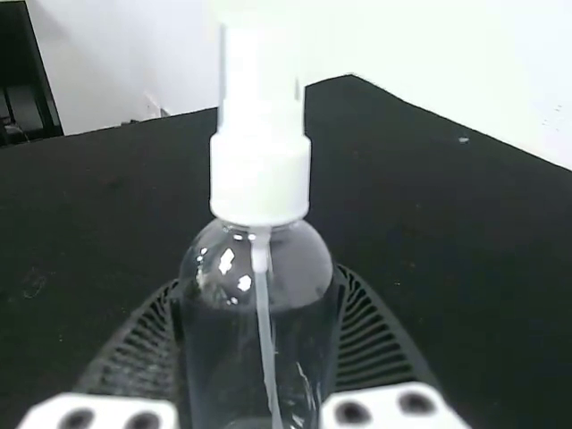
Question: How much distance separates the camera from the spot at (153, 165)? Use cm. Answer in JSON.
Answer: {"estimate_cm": 28.4}

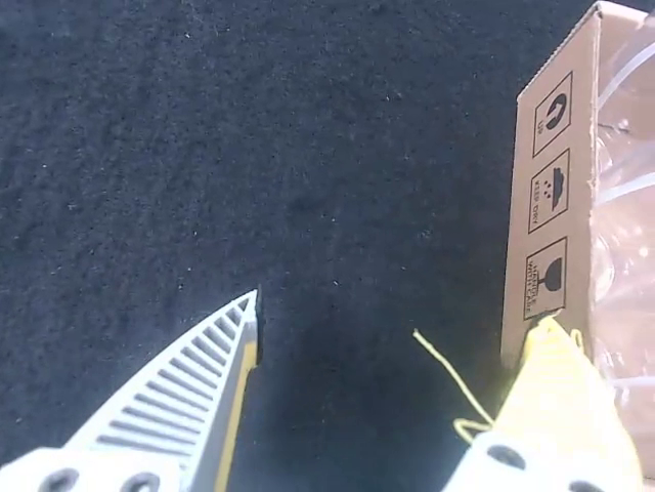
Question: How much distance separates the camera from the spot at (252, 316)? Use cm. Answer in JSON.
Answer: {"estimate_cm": 12.1}

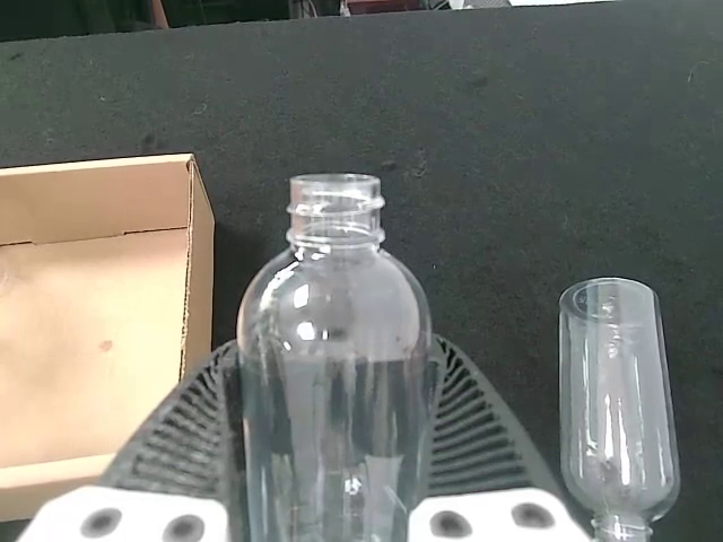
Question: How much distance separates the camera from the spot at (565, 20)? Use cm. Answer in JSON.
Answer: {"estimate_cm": 37.0}

